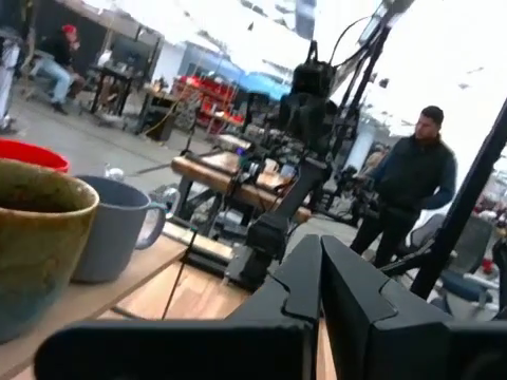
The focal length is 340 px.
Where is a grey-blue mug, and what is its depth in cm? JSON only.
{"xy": [120, 217], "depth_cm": 33.2}
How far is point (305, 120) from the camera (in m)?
0.566
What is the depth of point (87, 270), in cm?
33.9
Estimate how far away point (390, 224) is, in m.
2.880
